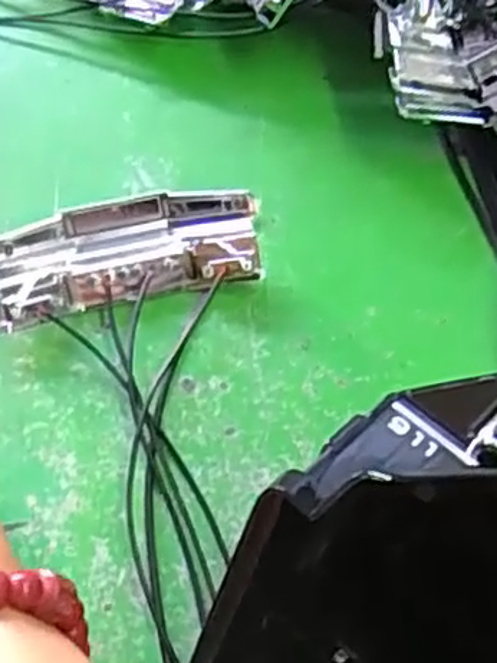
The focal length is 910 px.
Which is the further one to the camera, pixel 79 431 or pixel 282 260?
pixel 282 260

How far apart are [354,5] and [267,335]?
14.7 centimetres

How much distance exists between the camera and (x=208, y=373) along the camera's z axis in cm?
32.7

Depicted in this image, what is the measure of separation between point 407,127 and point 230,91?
0.08m

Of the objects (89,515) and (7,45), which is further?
(7,45)

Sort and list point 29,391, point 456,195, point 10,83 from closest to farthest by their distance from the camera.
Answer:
point 29,391 < point 456,195 < point 10,83

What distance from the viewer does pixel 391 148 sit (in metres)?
0.38

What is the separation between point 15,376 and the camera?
32.8 centimetres

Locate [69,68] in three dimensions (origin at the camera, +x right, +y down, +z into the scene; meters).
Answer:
(-0.079, -0.117, 0.404)

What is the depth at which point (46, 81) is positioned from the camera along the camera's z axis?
1.315 ft

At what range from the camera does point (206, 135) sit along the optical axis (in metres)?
0.39

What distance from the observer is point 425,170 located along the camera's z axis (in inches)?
14.75

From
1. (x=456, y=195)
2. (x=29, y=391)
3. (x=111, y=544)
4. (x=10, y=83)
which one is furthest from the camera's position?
(x=10, y=83)

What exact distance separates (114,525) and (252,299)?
0.321 feet

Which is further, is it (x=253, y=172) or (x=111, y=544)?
(x=253, y=172)

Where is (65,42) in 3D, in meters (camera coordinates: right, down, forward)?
(-0.082, -0.130, 0.410)

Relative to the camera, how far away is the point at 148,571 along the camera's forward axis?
11.45 inches

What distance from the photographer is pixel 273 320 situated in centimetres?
33.7

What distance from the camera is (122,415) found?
0.32 m

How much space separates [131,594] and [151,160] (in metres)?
0.18

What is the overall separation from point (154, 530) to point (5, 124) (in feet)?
0.63

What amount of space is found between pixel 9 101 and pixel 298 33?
0.421ft

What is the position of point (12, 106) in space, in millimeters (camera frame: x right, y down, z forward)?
(-102, -97, 394)
